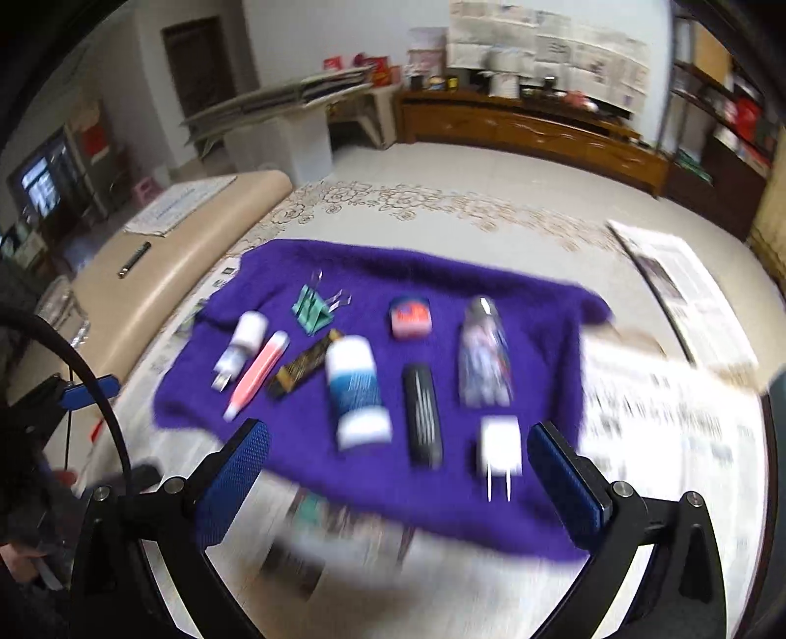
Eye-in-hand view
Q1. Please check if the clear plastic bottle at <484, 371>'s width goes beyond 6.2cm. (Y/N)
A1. N.

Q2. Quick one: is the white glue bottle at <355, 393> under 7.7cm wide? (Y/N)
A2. Y.

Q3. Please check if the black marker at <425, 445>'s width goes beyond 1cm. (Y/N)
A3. Y.

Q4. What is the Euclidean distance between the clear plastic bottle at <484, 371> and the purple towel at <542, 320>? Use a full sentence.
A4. The segment joining the clear plastic bottle at <484, 371> and the purple towel at <542, 320> has a length of 8.2cm.

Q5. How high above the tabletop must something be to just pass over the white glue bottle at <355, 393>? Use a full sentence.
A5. Measured up from the tabletop, the highest point of the white glue bottle at <355, 393> is at 4.1cm.

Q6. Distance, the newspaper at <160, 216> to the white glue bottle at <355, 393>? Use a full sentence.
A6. The distance of the newspaper at <160, 216> from the white glue bottle at <355, 393> is about 58.0cm.

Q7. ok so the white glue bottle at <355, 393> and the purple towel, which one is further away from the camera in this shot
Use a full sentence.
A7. As for the white glue bottle at <355, 393> and the purple towel, the farther away is the purple towel.

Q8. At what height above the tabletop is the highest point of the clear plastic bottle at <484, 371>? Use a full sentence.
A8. The top of the clear plastic bottle at <484, 371> is 3.7cm above the tabletop.

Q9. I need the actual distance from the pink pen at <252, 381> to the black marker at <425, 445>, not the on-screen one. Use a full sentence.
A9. As the crow flies, the pink pen at <252, 381> to the black marker at <425, 445> is 15.2cm.

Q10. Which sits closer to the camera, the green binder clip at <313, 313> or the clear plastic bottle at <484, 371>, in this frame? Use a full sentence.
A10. The green binder clip at <313, 313> and the clear plastic bottle at <484, 371> differ in depth, and the closer of them is the clear plastic bottle.

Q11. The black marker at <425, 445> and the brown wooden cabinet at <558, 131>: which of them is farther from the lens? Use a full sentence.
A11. In this photo, of the black marker at <425, 445> and the brown wooden cabinet at <558, 131>, the more distant one is the brown wooden cabinet.

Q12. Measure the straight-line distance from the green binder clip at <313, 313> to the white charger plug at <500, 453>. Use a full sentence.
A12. Going straight from the green binder clip at <313, 313> to the white charger plug at <500, 453> covers 19.5cm.

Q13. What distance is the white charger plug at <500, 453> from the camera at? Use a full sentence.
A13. From where the picture was taken, the white charger plug at <500, 453> is about 17.0cm away.

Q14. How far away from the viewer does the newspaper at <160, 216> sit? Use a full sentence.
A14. In this image, the depth of the newspaper at <160, 216> is roughly 43.3cm.

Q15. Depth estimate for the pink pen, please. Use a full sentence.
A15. The distance between the camera and the pink pen comes out to 23.4cm.

